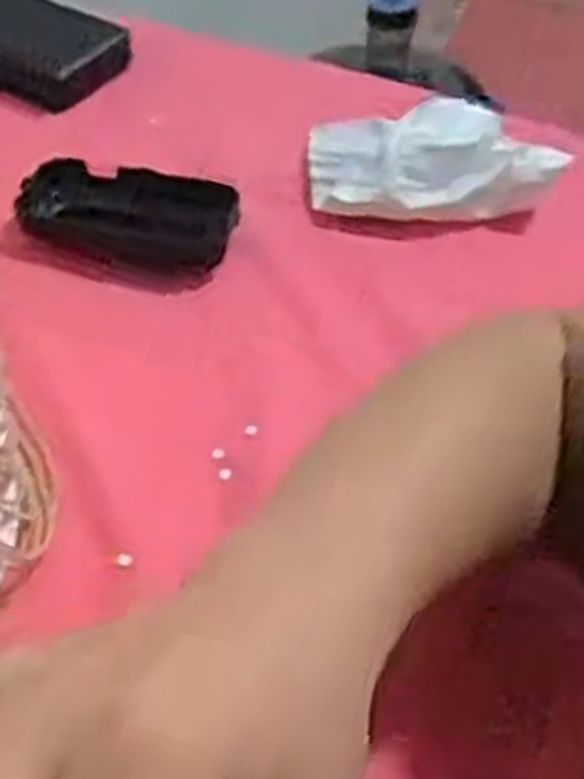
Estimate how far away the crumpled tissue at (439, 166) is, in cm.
61.0
